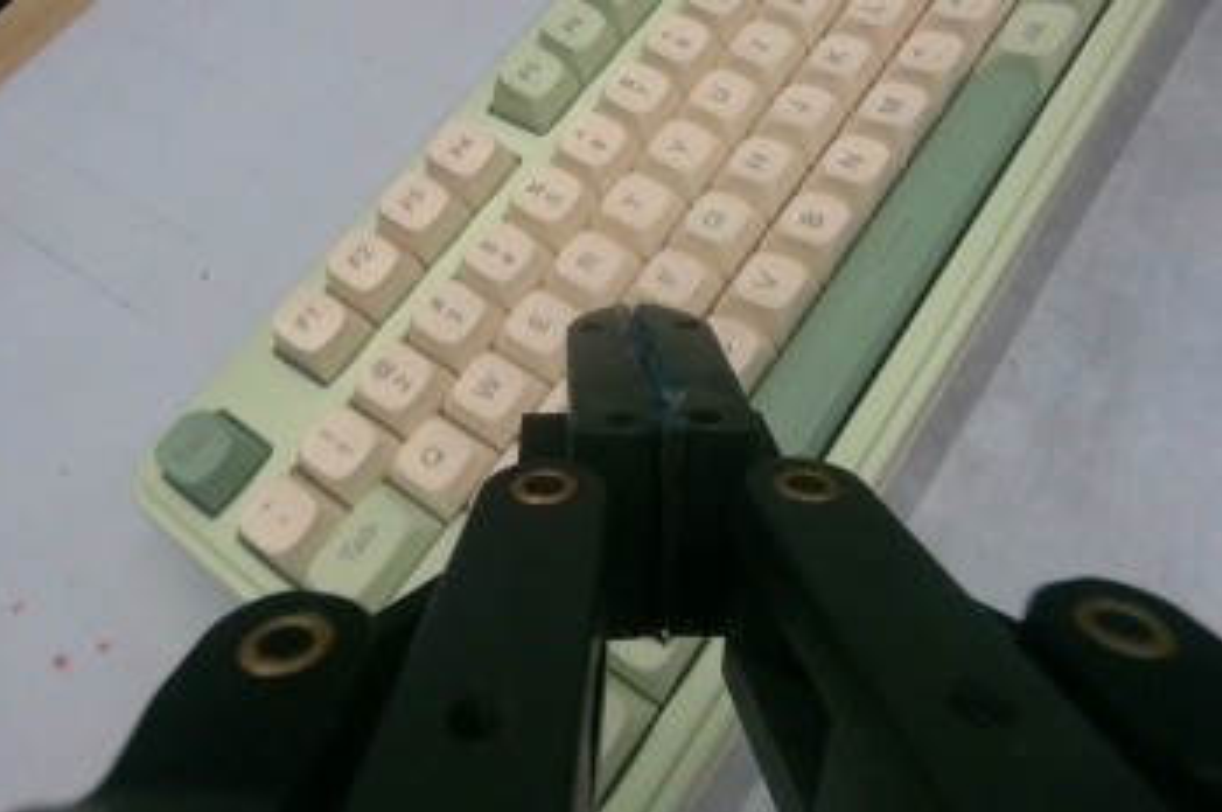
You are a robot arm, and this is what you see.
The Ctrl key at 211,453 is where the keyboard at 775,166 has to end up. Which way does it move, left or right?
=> Left
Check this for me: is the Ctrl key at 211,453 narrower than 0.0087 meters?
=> No
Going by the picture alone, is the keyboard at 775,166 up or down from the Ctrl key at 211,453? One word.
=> Up
